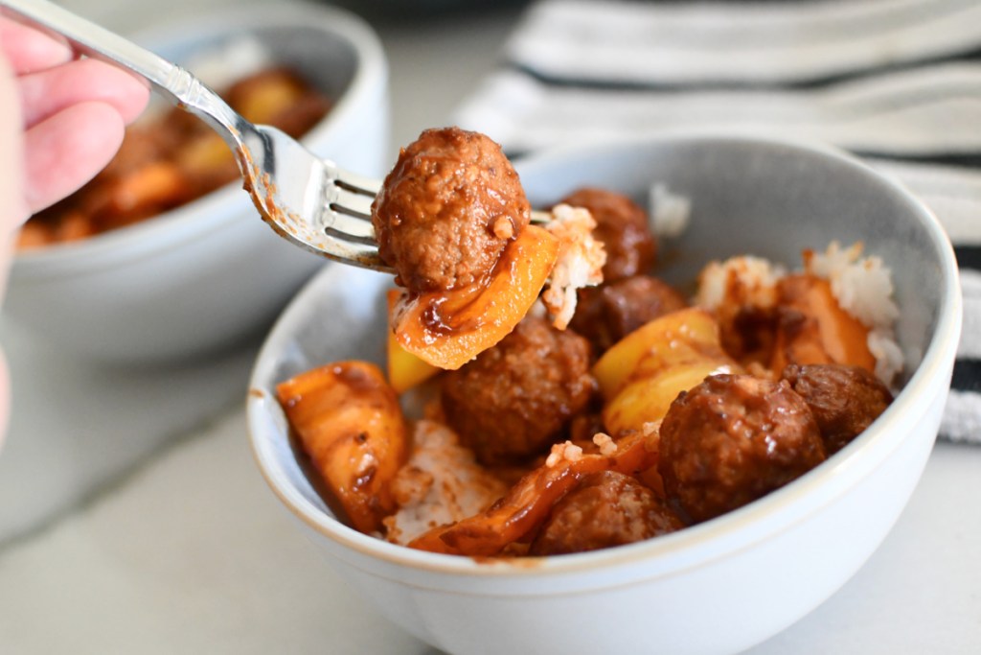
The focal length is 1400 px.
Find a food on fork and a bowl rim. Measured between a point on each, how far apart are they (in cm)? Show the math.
Food on fork: pixel (472, 247), depth: about 29.9 cm
Bowl rim: pixel (689, 538), depth: about 25.3 cm
Difference in the image plane: about 6.8 cm
Depth difference = 29.9 - 25.3 = 4.6 cm
Straight-line distance = sqrt(difference in the image plane^2 + depth difference^2) = sqrt(6.8^2 + 4.6^2) = 8.2 cm
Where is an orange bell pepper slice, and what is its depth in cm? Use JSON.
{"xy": [350, 434], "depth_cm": 32.5}
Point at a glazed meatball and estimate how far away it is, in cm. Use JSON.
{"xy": [735, 444], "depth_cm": 27.3}
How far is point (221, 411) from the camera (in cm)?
40.6
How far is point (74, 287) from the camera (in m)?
0.39
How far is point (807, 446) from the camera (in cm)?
27.6
